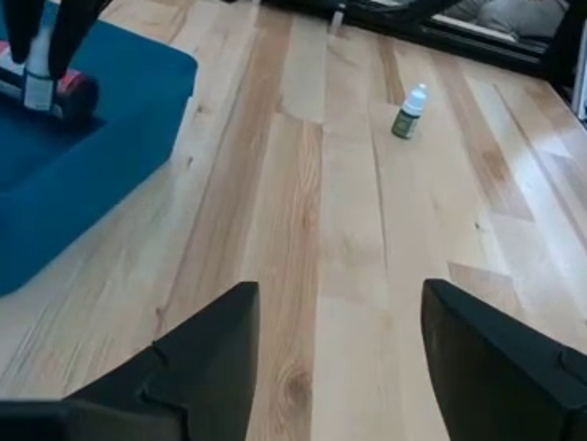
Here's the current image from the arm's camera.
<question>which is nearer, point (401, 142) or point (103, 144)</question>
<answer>point (103, 144)</answer>
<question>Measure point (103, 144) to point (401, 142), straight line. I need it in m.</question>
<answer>0.284</answer>
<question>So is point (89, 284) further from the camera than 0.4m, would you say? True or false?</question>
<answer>False</answer>
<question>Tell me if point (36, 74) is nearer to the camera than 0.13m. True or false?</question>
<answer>False</answer>
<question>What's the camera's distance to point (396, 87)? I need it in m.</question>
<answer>0.561</answer>
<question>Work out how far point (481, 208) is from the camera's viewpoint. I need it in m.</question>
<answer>0.409</answer>
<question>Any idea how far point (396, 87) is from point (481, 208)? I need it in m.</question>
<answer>0.206</answer>
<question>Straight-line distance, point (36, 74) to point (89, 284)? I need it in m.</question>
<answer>0.127</answer>
